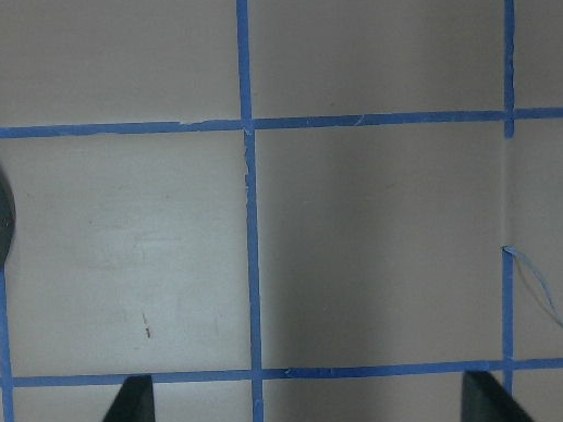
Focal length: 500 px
[request] How far is pixel x=43, y=5 from me, looking through this camera? (in centimeters) Format: JSON
[reply] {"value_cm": 45}
[request] Please give distance of pixel x=339, y=369 from pixel x=345, y=61. (in centimeters) Format: JSON
[reply] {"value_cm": 29}
[request] Please report the distance between the lens and pixel x=368, y=164. (in centimeters) Format: JSON
[reply] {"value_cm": 48}
[request] does pixel x=298, y=392 sit further than 100 centimeters away from the lens
Format: JSON
[reply] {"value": false}
[request] Tell me the distance from the viewpoint to pixel x=433, y=246. (in centimeters) Format: JSON
[reply] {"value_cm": 48}
[request] Depth to pixel x=291, y=21, please. (in centimeters) Format: JSON
[reply] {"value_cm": 46}
[request] What depth does the camera see pixel x=339, y=369 at? (in centimeters) Format: JSON
[reply] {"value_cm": 49}
[request] Please compute the straight-line distance between pixel x=298, y=392 and pixel x=291, y=21. (in centimeters) Format: JSON
[reply] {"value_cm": 35}
